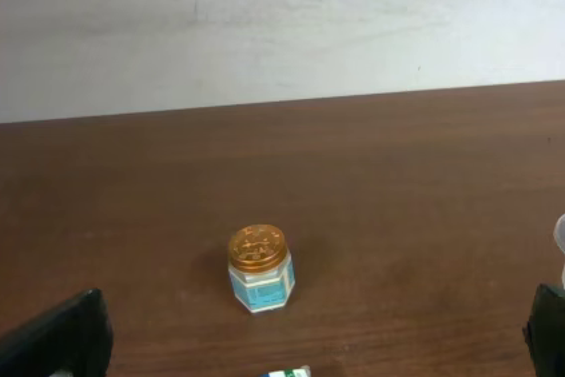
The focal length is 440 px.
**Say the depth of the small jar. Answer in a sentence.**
The small jar sits 0.280 meters from the camera.

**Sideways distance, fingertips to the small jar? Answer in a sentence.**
The off-center distance of the small jar from the gripper centerline is 0.040 meters left.

